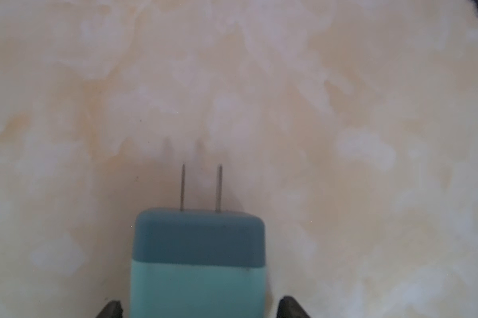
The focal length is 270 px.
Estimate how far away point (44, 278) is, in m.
0.103
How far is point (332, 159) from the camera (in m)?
0.111
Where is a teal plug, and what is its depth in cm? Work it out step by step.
Location: (198, 266)
Edges: (131, 282), (265, 290)
Apparent size = √((265 - 131)² + (290 - 282)²) = 134 px
True size ≈ 4.1 cm
Depth = focal length · true size / apparent size = 270 · 4.1 / 134 = 8.3 cm
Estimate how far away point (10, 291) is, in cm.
10.2
